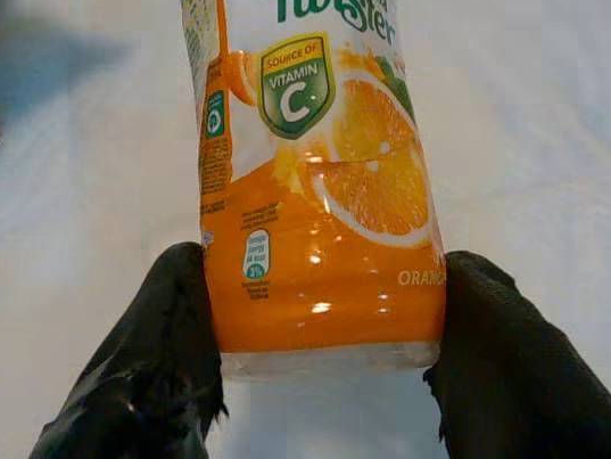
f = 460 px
Query: What's the camera's distance to the bottle at column 316, row 187? (in centimeters)
Result: Roughly 8.0 cm
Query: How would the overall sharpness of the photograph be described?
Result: Somewhat soft and grainy
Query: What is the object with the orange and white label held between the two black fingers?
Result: A bottle of orange drink
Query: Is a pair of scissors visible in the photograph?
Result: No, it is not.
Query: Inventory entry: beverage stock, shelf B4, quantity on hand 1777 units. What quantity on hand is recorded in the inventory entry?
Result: The recorded quantity on hand is 1777 units.
